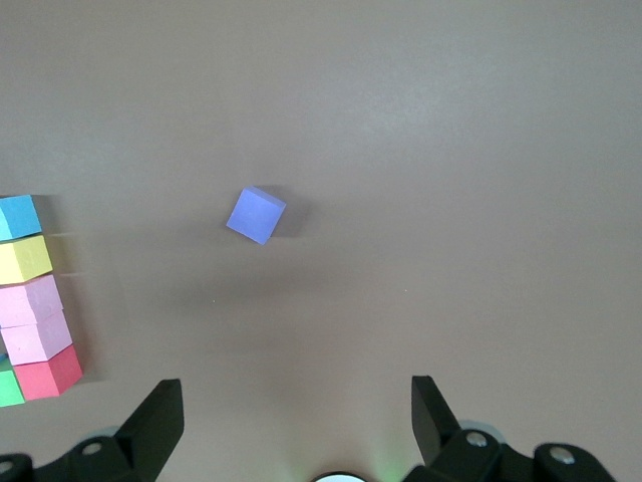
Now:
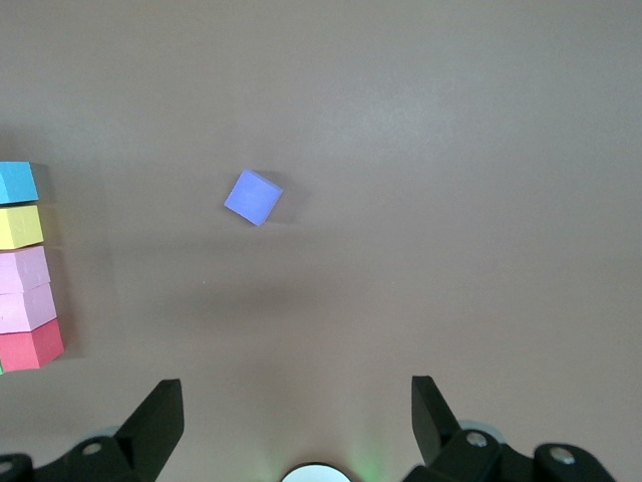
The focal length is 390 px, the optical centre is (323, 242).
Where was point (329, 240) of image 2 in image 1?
[337, 251]
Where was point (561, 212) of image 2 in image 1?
[579, 207]
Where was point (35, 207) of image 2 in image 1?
[41, 237]
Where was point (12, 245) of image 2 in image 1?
[21, 278]
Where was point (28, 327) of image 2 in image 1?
[45, 357]
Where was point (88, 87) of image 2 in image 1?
[82, 113]
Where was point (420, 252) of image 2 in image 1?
[432, 258]
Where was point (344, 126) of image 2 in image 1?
[344, 133]
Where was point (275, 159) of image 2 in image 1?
[275, 172]
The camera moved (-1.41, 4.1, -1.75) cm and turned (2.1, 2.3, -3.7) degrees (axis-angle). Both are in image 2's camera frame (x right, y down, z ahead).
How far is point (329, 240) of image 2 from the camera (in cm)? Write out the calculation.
In image 1: (337, 251)
Lens distortion: small
Corrected for the turn = (337, 251) rotated by (-2.1, -2.3, 3.7) degrees = (320, 266)
Parallax in y = 266 - 240 = 26 px
Pixels from centre = 266 - 242 = 24 px
Depth = (focal length * move down - pixels from centre * move ahead) / parallax = (390 * 4.1 - 24 * (-1.75)) / 26 = (1599 - (-42)) / 26 = 1641 / 26 = 63.1 cm
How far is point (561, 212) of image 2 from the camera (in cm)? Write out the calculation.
In image 1: (579, 207)
Lens distortion: small
Corrected for the turn = (579, 207) rotated by (-2.1, -2.3, 3.7) degrees = (558, 238)
Parallax in y = 238 - 212 = 26 px
Pixels from centre = 238 - 242 = -4 px
Depth = (focal length * move down - pixels from centre * move ahead) / parallax = (390 * 4.1 - (-4) * (-1.75)) / 26 = (1599 - 7) / 26 = 1592 / 26 = 61.2 cm
